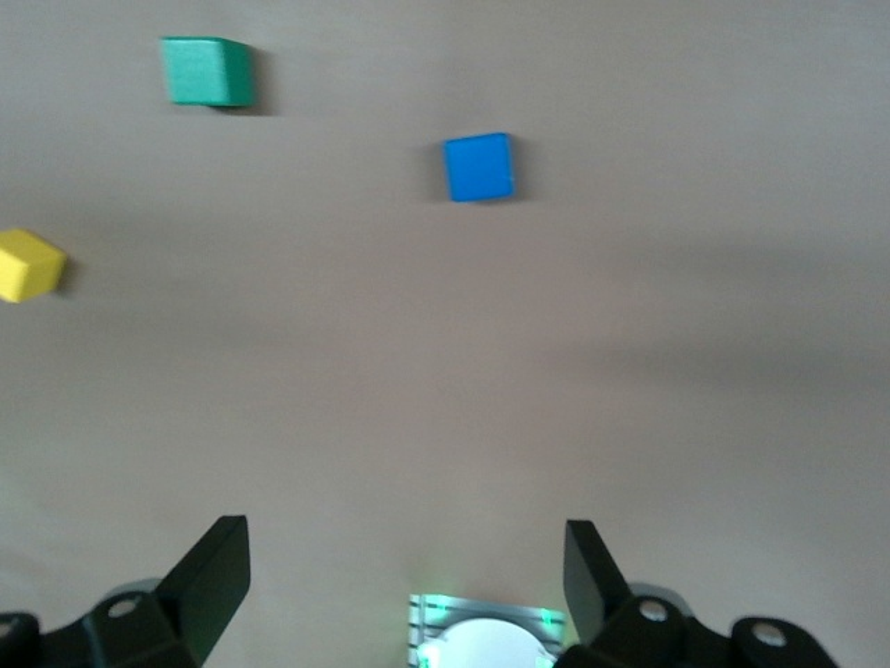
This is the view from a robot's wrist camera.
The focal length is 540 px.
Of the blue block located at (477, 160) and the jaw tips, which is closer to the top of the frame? the blue block located at (477, 160)
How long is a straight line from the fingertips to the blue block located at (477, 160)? 341 millimeters
